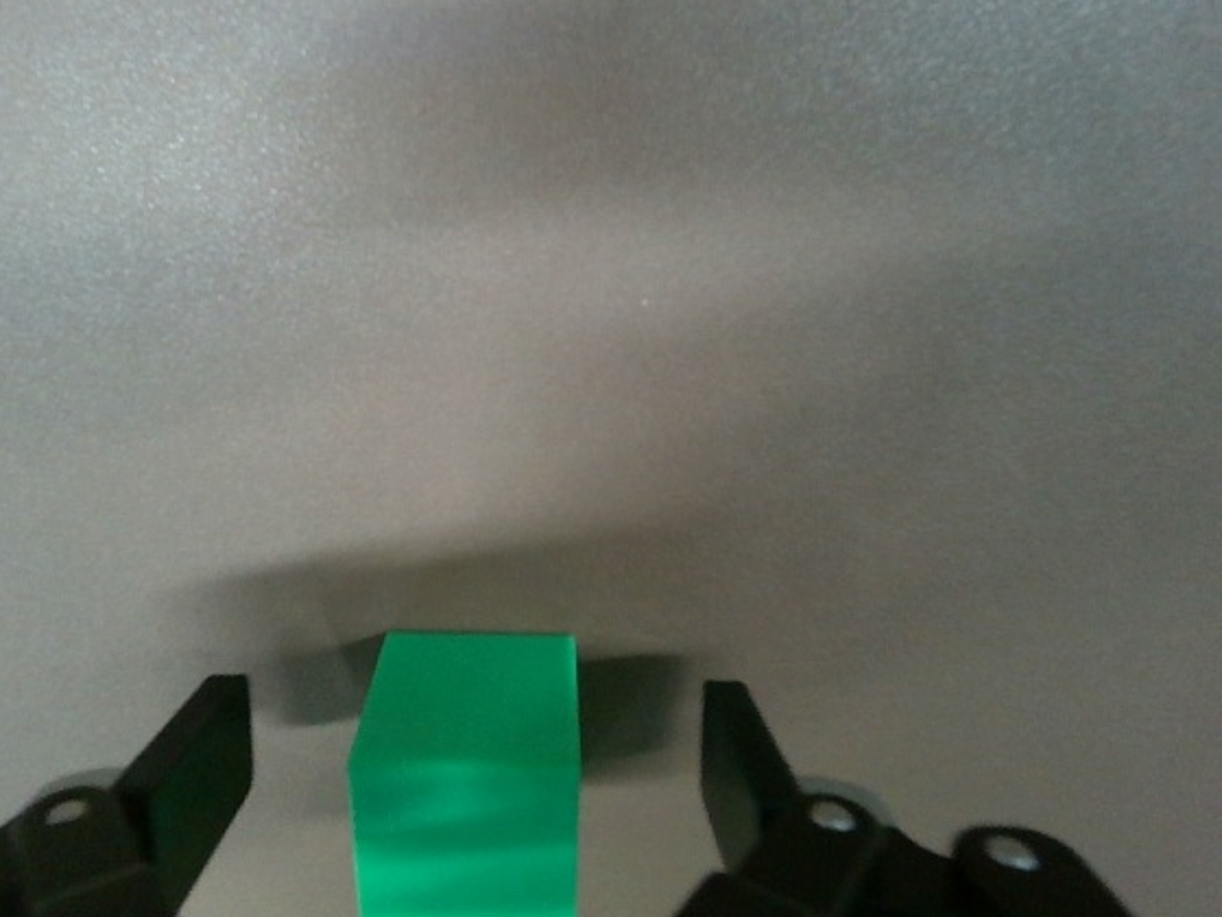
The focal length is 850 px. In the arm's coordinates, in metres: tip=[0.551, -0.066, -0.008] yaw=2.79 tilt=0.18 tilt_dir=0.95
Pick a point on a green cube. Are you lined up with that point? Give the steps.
Green cube: pixel (470, 791)
Spot straight below the gripper: (477, 739)
Offset right in the picture ~ 0.003 m
Offset up in the picture ~ 0.018 m (as if seen from straight overhead; perspective puts the point's pixel below the landing spot)
Picture right, in the arm's axes = (cos(yaw), sin(yaw)) = (cos(2.79), sin(2.79)) = (-0.939, 0.344)
Picture up, in the arm's axes = (-sin(yaw), cos(yaw)) = (-0.344, -0.939)
Move = offset right * picture right + offset up * picture up = 0.003 * (-0.939, 0.344) + 0.018 * (-0.344, -0.939) = (-0.009, -0.016) m
Goal = tip + move = (0.551, -0.066) + (-0.009, -0.016) = (0.542, -0.082) m
Distance to move = sqrt((-0.009)**2 + (-0.016)**2) = 0.018 m
Lined up (within 0.02 m)? 0.018 < 0.02, so yes
